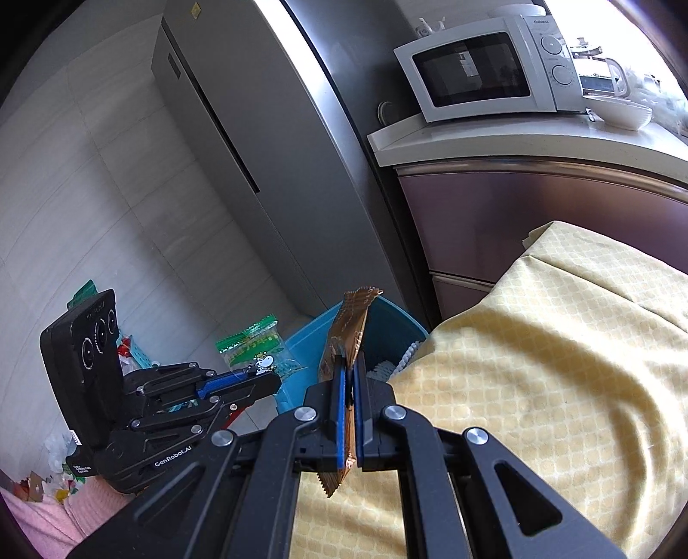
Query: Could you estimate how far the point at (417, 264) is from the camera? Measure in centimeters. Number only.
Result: 73.9
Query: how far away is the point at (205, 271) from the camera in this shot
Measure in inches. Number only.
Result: 48.5
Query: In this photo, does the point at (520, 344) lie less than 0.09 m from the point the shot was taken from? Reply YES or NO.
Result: NO
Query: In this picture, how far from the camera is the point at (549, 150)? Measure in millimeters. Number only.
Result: 285
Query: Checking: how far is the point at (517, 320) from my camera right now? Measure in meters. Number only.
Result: 0.177
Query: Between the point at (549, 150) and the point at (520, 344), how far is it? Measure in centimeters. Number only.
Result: 36.0
